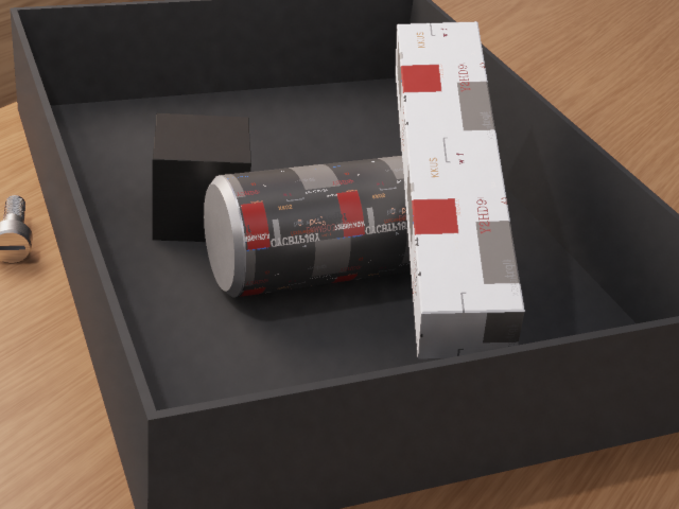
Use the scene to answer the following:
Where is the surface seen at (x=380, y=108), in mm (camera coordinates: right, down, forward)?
(30, -109, 773)

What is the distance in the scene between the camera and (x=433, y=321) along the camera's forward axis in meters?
0.468

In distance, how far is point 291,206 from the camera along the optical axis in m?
0.535

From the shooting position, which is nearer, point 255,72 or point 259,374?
point 259,374

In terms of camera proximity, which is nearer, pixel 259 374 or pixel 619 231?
pixel 259 374

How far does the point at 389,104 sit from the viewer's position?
780mm

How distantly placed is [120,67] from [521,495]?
42.3 centimetres

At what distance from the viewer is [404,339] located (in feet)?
1.808

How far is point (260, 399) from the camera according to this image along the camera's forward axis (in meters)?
0.397

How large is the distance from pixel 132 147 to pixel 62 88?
0.079 meters

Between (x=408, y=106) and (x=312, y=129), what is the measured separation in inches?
7.62

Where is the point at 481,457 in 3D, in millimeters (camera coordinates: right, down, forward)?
(64, 92, 471)

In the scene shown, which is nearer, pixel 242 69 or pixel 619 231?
pixel 619 231

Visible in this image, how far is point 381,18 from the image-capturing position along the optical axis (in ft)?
2.572

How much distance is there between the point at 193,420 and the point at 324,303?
0.620 ft

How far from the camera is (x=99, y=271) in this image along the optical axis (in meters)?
0.451

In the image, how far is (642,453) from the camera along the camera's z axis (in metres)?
0.505

